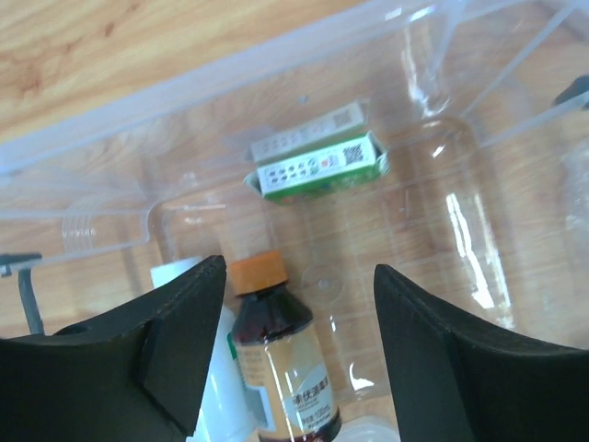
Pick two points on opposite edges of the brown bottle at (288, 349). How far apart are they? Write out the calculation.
True size: about 4.1 cm
Edge pixels: (240, 362), (318, 341)
Size in pixels = sqrt((318 - 240)^2 + (362 - 341)^2) = 81 px
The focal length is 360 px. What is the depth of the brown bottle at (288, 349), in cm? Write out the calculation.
Distance from the camera = focal length * true size / size in pixels = 360 * 4.1 / 81 = 18.2 cm
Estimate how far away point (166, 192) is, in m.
0.228
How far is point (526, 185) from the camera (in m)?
0.186
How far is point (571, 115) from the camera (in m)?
0.180
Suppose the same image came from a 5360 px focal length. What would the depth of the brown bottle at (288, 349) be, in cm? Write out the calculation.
Distance from the camera = focal length * true size / size in pixels = 5360 * 4.1 / 81 = 271.3 cm
